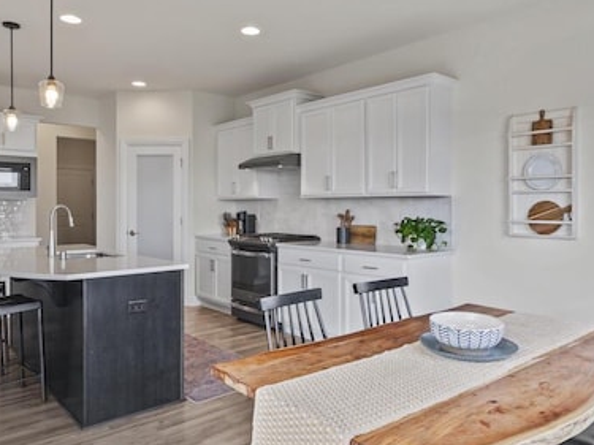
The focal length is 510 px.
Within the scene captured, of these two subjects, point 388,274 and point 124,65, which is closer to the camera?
point 388,274

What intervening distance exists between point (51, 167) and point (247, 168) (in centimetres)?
438

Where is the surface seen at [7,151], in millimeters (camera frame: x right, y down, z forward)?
(-3210, -793, 5521)

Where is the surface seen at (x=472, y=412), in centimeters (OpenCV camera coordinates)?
(45, 48, 133)

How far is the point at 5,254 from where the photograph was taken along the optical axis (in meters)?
4.09

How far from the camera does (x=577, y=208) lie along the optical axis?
3412mm

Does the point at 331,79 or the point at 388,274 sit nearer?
the point at 388,274

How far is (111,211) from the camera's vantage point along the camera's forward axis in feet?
20.8

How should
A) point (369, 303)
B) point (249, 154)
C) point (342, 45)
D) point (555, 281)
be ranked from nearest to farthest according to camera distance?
point (369, 303) < point (555, 281) < point (342, 45) < point (249, 154)

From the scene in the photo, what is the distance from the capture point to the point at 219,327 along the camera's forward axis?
208 inches

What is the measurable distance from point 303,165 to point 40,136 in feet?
17.3

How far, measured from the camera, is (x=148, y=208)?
246 inches

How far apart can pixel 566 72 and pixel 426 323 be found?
227cm

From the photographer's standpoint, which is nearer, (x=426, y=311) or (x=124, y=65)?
(x=426, y=311)

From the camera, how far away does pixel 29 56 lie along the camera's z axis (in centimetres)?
463

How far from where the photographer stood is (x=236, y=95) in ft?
21.3

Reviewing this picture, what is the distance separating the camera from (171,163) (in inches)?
245

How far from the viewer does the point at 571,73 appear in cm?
343

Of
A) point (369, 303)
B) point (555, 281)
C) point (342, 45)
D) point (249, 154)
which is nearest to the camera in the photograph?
point (369, 303)

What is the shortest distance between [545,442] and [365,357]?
0.65 meters

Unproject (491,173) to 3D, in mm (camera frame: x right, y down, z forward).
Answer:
(1476, -378, 3897)

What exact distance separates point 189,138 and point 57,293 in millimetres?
3365

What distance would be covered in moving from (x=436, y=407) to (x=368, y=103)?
11.4ft
